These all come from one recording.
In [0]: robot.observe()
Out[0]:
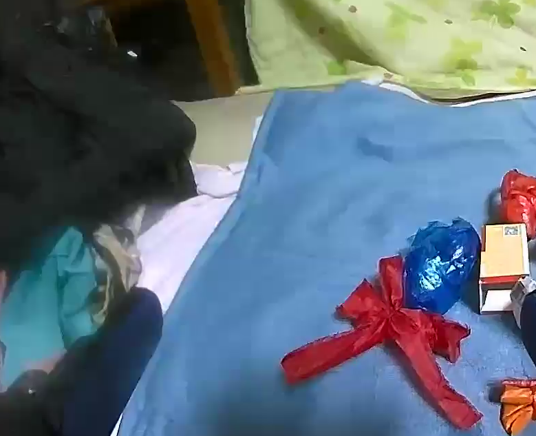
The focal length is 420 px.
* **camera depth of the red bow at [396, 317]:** 0.362 m
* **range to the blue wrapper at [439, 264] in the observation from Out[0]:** 0.366 m
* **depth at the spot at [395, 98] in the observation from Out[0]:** 0.754 m
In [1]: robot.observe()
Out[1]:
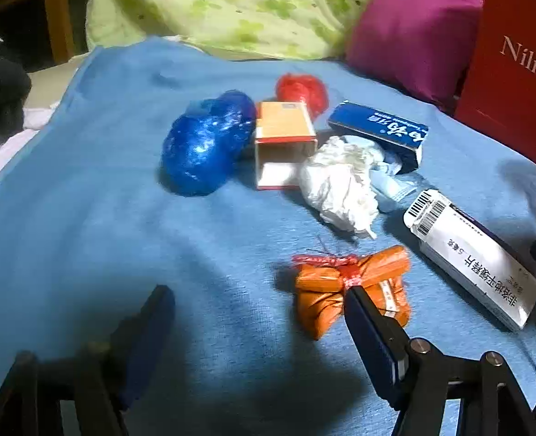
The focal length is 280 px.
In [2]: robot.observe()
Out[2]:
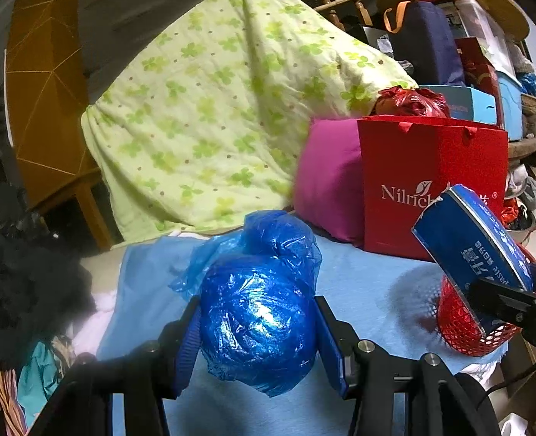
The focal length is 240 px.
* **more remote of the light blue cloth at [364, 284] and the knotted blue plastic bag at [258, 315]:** The light blue cloth
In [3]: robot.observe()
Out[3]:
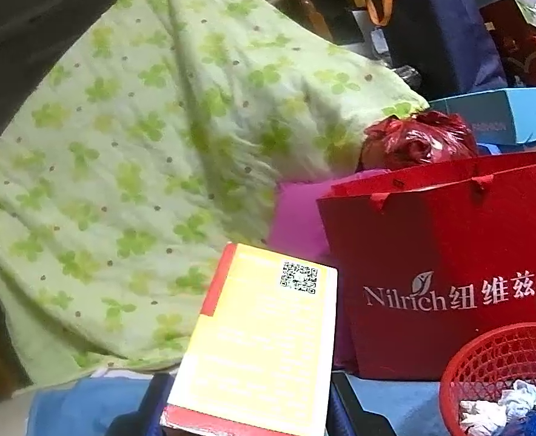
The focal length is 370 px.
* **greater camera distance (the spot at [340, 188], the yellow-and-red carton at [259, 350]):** The spot at [340, 188]
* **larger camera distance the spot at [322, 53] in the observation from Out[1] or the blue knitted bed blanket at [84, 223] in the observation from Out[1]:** The spot at [322, 53] in the observation from Out[1]
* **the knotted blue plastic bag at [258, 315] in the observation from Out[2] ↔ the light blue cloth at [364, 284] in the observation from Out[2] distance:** 0.446 m
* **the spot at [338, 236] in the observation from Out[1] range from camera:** 0.197 m
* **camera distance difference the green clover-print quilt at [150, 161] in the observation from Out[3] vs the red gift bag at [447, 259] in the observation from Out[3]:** 0.750 m
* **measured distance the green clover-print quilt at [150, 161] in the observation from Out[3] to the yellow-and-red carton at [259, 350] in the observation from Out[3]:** 1.150 m
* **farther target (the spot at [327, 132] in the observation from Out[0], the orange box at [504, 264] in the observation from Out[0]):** The spot at [327, 132] in the observation from Out[0]
